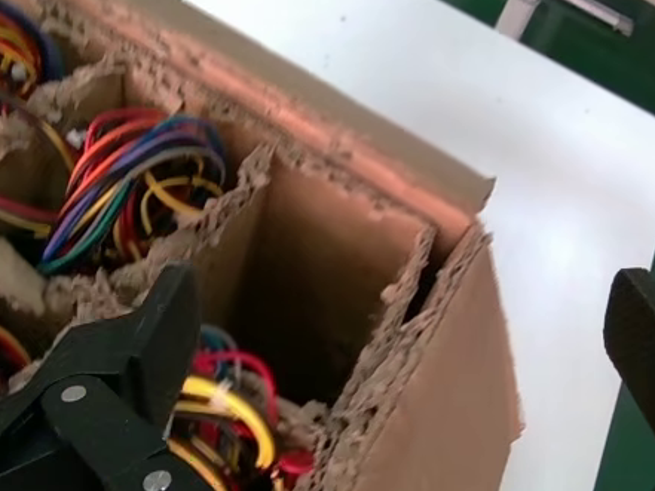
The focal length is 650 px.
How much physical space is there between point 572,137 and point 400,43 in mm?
231

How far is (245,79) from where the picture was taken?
0.861ft

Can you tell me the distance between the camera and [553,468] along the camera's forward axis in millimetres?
493

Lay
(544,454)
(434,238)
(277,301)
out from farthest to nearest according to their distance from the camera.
(544,454)
(277,301)
(434,238)

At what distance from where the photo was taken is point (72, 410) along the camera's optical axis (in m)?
0.10

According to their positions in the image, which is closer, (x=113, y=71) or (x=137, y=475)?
(x=137, y=475)

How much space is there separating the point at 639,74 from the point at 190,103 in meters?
2.09

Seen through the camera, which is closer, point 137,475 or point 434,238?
point 137,475

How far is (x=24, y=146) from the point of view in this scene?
0.25 metres

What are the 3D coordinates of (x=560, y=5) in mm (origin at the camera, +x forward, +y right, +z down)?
(2152, 794, -819)

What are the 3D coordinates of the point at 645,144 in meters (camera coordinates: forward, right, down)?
(0.765, 0.388, -0.124)

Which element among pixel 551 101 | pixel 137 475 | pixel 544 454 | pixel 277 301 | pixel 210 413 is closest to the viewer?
pixel 137 475

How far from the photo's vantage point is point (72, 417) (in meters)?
0.10

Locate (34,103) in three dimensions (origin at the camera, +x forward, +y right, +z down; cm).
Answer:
(25.5, -11.2, -5.5)

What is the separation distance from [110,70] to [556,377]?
1.434 feet

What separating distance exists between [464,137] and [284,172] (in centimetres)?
47.3

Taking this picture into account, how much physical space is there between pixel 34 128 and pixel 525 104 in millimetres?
626

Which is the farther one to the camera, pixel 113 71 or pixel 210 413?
pixel 113 71

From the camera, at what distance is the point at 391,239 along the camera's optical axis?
258 millimetres

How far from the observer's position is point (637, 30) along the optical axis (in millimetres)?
2162

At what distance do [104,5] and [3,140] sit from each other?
3.01 inches

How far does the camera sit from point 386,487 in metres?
0.19

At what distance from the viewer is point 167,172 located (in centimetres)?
24.0
